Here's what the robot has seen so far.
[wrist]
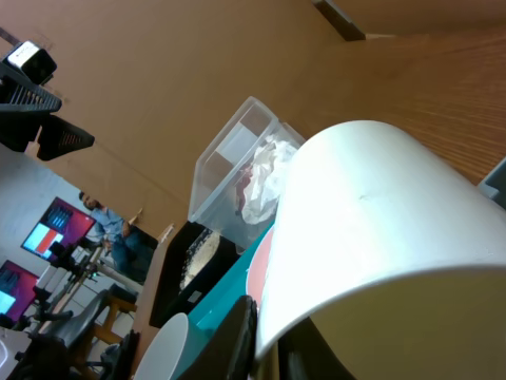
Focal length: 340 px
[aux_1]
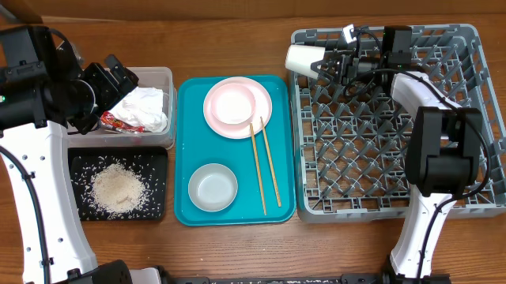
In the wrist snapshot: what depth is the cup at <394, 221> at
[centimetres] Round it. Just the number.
7

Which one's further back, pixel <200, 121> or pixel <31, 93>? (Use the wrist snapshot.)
pixel <200, 121>

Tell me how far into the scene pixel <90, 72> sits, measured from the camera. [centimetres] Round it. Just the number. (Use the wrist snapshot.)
94

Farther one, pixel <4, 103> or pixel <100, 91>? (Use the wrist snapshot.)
pixel <100, 91>

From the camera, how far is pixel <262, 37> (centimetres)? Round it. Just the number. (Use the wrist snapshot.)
96

